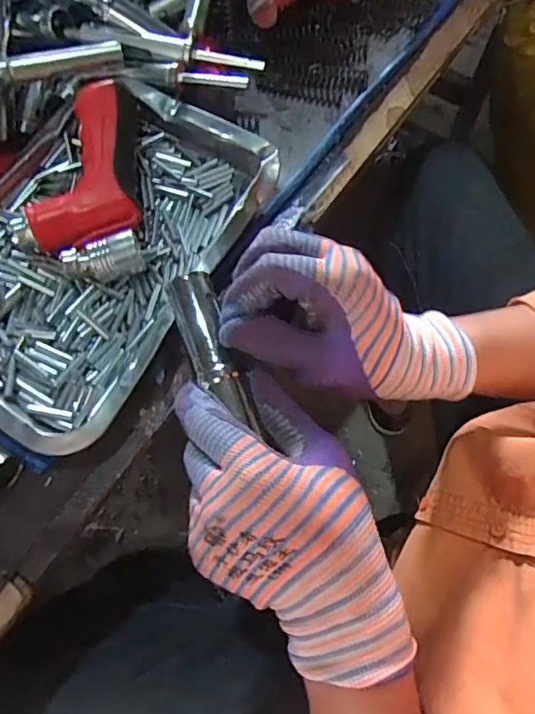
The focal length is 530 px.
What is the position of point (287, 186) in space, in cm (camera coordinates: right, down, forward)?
(1.6, -13.2, 40.4)

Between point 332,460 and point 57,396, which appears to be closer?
point 332,460

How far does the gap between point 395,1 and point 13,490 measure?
51.4cm

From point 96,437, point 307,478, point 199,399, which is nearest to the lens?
point 307,478

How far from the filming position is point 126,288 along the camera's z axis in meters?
0.370

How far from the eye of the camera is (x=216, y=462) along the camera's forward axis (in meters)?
0.252

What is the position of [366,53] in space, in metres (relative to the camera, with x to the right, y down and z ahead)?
(0.088, -0.270, 0.459)

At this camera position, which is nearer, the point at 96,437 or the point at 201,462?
the point at 201,462

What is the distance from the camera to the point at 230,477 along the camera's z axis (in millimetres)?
240

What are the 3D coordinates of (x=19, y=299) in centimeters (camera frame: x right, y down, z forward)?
(-16.9, -3.9, 35.8)

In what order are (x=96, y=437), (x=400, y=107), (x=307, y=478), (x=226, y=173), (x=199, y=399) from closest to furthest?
(x=307, y=478) < (x=199, y=399) < (x=96, y=437) < (x=226, y=173) < (x=400, y=107)

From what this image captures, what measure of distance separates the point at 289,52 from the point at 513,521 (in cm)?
39.8

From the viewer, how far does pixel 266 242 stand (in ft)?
0.913

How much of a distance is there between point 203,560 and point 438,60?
45.0cm

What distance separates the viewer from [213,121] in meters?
0.389

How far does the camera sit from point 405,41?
1.520ft

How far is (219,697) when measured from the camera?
42.5cm

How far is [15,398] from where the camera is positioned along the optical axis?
333 mm

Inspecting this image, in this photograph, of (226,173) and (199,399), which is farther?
(226,173)

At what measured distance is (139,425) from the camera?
341 mm

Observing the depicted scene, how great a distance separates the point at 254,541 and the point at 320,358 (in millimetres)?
99

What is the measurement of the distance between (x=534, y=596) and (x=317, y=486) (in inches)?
4.66

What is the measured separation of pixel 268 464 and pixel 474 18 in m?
0.476
